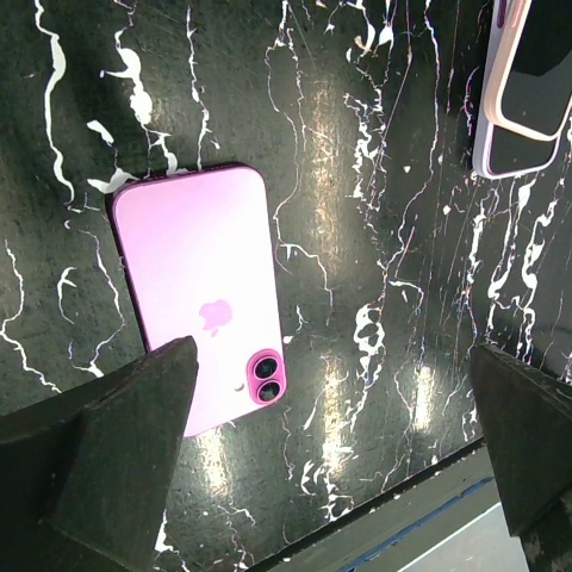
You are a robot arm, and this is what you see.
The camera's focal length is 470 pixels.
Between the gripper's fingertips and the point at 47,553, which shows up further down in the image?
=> In the image, the point at 47,553 appears further down.
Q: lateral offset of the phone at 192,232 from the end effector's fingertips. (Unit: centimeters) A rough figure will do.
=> 7 cm left.
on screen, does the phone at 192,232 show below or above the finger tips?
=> The phone at 192,232 appears above the finger tips in the photo.
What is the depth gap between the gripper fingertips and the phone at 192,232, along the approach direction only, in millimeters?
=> Still 80 mm.
